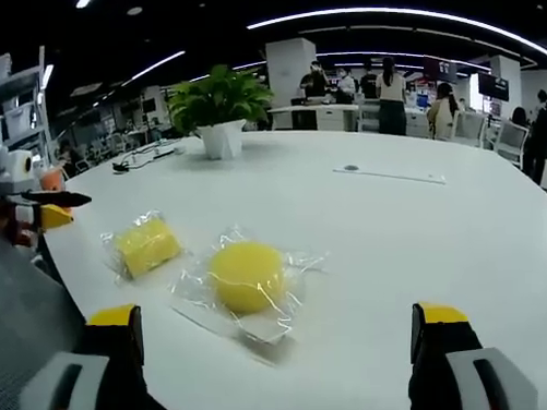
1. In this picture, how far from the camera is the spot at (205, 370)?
154 millimetres
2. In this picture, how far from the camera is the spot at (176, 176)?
705 millimetres
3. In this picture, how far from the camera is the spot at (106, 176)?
947 millimetres
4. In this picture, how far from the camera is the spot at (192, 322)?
205 millimetres
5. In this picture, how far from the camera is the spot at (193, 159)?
882 millimetres
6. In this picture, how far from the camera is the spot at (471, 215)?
301 millimetres
